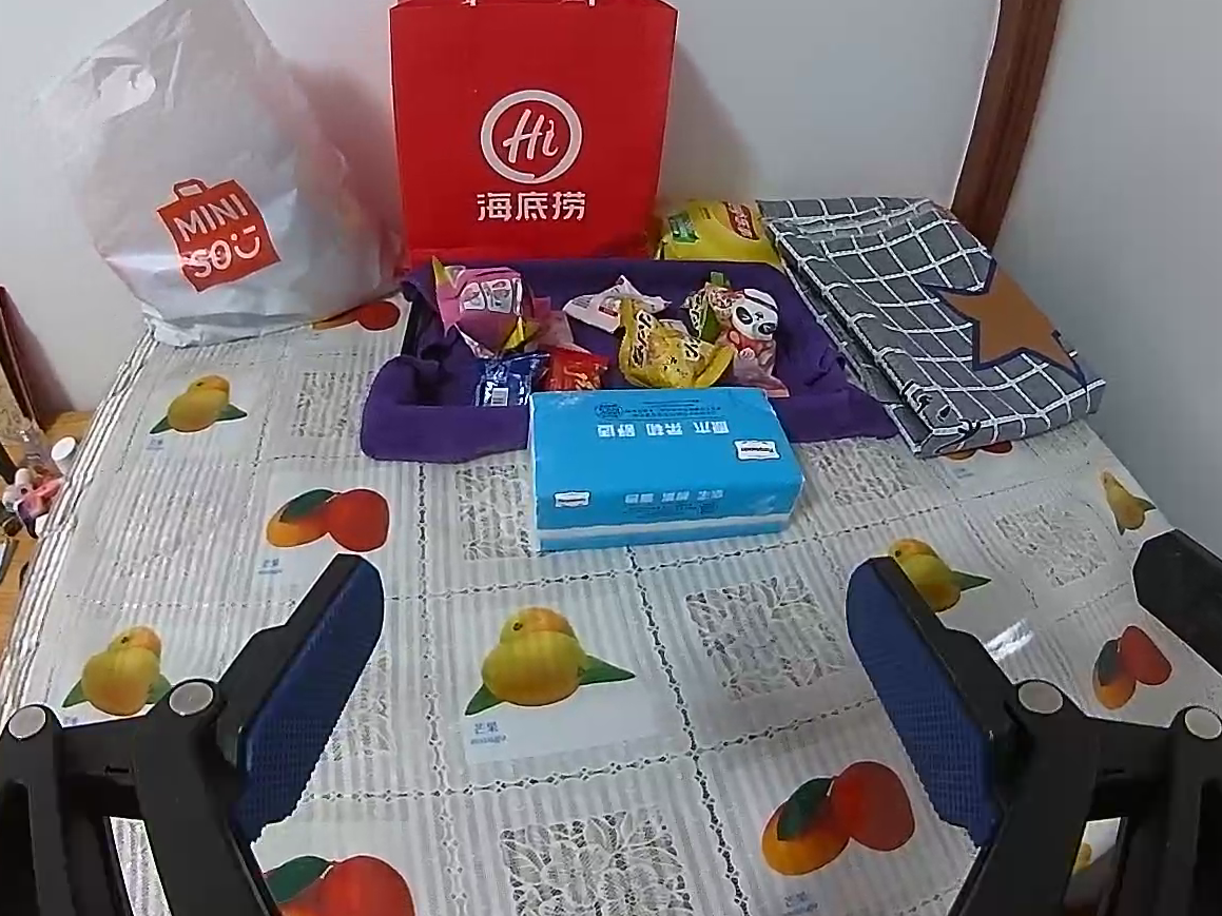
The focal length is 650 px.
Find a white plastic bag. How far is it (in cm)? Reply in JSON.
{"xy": [213, 195], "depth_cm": 42.9}
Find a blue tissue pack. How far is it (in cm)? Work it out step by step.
Location: (628, 466)
Edges: (532, 472), (795, 459)
Apparent size = √((795 - 532)² + (472 - 459)²) = 263 px
Physical size ≈ 15.3 cm
Depth = focal length × physical size / apparent size = 650 × 15.3 / 263 = 37.8 cm
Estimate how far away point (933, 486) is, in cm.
43.8
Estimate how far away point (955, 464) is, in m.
0.458
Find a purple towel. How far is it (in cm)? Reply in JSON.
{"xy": [418, 413], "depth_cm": 41.3}
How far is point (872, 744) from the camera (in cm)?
28.5
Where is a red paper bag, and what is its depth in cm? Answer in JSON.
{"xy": [529, 100], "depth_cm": 49.2}
